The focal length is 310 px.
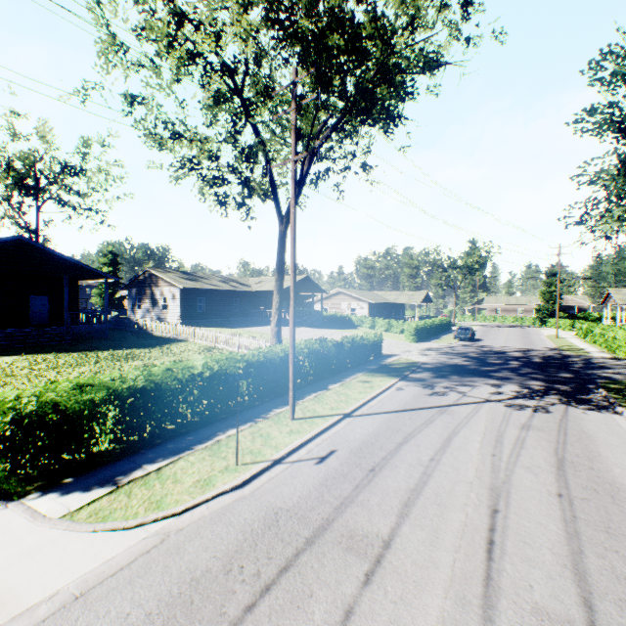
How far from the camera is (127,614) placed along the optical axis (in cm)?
412

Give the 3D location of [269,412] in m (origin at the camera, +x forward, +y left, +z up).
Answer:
(11.62, 1.62, -3.68)

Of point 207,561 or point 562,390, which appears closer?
point 207,561

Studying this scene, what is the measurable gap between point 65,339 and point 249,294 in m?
21.6

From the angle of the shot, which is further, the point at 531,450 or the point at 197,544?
the point at 531,450

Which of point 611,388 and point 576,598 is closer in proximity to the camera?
point 576,598

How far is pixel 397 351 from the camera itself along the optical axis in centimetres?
2750

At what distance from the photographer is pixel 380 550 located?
5.28 metres

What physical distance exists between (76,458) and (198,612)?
5126mm

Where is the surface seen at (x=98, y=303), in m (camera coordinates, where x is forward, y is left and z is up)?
(57.09, 39.16, 1.69)

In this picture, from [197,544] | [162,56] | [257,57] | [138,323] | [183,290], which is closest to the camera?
[197,544]

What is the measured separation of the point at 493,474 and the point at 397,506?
295 centimetres

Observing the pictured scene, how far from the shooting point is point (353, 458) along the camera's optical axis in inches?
332

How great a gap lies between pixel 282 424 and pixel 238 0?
53.3ft

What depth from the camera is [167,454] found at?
8320 millimetres

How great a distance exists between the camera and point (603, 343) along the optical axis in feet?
99.8

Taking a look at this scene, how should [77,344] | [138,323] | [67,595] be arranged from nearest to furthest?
[67,595] < [77,344] < [138,323]

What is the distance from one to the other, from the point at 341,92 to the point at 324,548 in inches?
694

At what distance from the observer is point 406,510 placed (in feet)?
20.7

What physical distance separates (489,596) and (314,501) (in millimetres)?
3268

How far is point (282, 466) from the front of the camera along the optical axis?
26.3 feet

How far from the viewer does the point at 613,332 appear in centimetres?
2703

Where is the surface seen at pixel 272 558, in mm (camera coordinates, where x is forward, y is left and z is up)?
(5055, 656, -3973)
